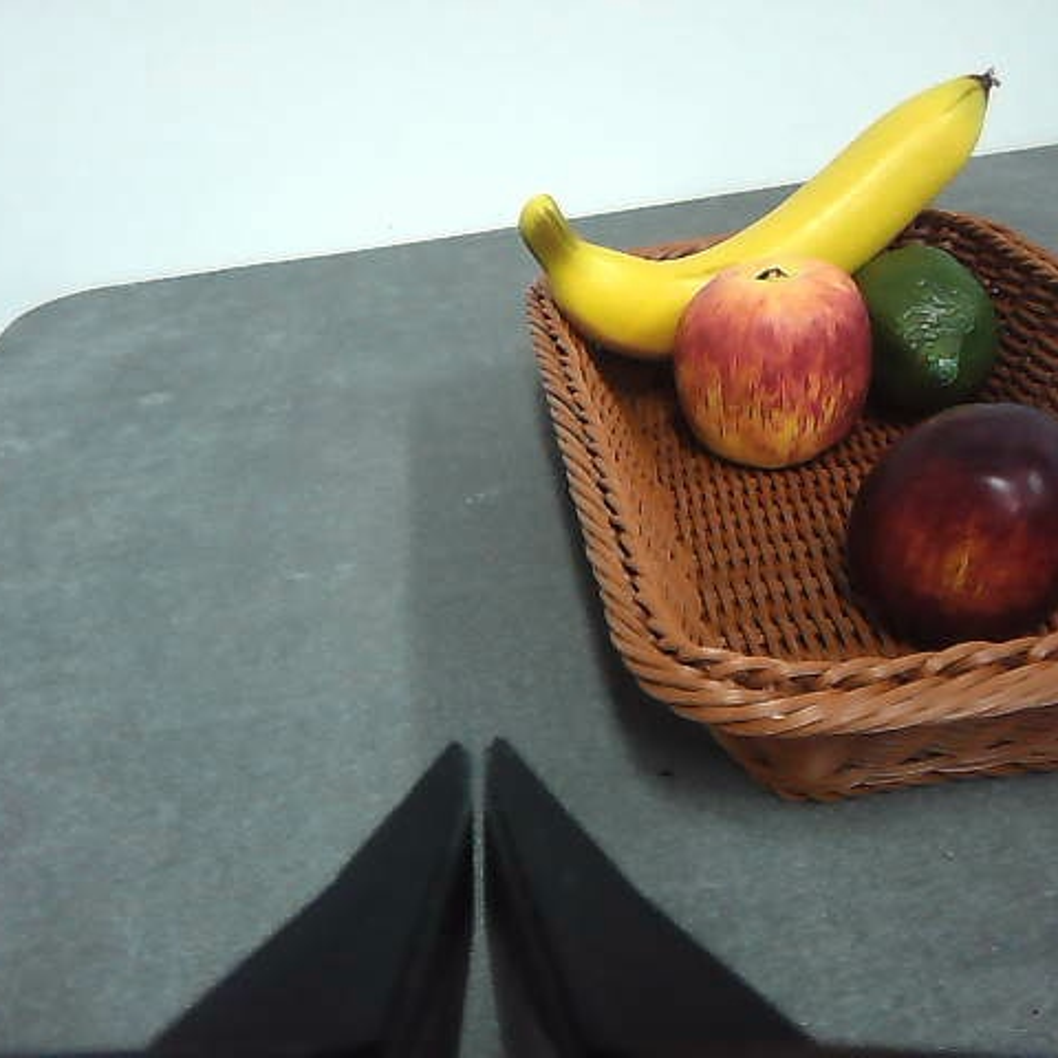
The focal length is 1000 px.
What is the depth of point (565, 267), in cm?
38.6
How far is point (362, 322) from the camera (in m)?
0.59
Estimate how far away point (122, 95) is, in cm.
64.0
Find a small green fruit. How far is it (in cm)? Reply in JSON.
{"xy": [929, 325], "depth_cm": 36.2}
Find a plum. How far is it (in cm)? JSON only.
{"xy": [975, 521], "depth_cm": 25.6}
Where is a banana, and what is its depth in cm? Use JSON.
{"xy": [792, 214], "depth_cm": 40.8}
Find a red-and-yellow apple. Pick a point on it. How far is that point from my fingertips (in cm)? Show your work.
Where the fingertips would meet: at (487, 770), depth ≈ 12.3 cm
Red-and-yellow apple: at (772, 360), depth ≈ 34.1 cm
Ahead = object depth - fingertip depth = 34.1 - 12.3 = 21.8 cm
Right of the fingertips ≈ 9.9 cm
Down from the fingertips ≈ -8.8 cm
Total distance = √(ahead² + right² + down²) = √(21.8² + 9.9² + (-8.8)²) = 25.5 cm
